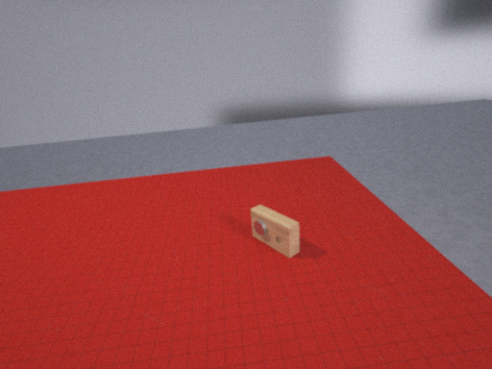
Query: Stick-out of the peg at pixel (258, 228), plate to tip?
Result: About 0.6 cm
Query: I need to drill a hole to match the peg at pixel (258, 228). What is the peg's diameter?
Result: About 2.3 cm
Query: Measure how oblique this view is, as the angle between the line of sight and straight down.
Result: About 66°
